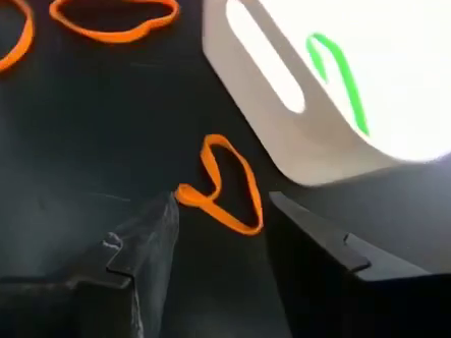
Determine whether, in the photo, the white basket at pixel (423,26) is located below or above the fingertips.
The white basket at pixel (423,26) appears above the fingertips in the photo.

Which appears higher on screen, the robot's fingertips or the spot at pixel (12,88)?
In the shot, the spot at pixel (12,88) appears higher than the robot's fingertips.

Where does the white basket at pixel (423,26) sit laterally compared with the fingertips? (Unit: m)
0.146 meters right, more or less.

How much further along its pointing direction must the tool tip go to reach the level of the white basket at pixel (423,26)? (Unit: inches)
About 5.7 inches, forward only.

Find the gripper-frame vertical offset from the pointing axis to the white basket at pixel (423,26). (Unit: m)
Move 0.057 meters up.

